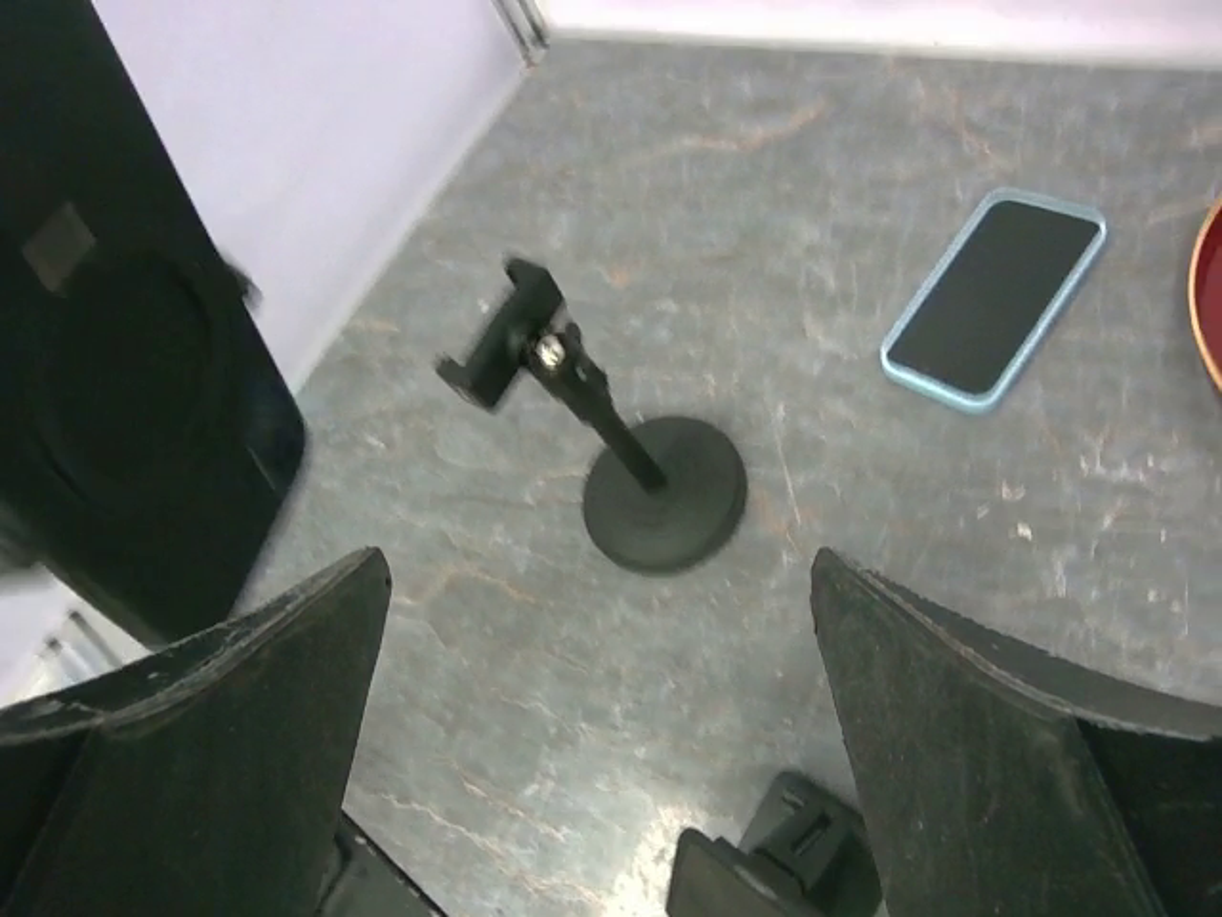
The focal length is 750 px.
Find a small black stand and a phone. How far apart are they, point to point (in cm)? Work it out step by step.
Small black stand: at (663, 505), depth ≈ 48.0 cm
Phone: at (1012, 268), depth ≈ 46.6 cm
Difference across the image ≈ 26.5 cm
Depth difference = 48.0 − 46.6 = 1.4 cm
Straight-line distance = √(difference across the image² + depth difference²) = √(26.5² + 1.4²) = 26.5 cm
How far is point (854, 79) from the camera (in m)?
0.603
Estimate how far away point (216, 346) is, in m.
0.170
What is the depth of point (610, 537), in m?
0.490
